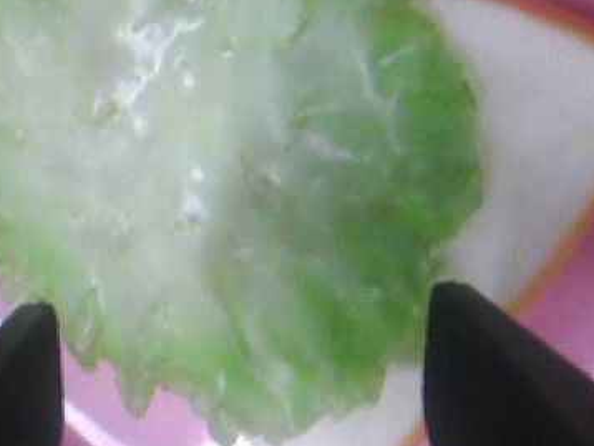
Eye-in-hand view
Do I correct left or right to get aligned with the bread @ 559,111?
Right!
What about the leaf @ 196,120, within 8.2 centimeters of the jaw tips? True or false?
true
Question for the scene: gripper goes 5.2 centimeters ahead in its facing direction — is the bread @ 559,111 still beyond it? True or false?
false
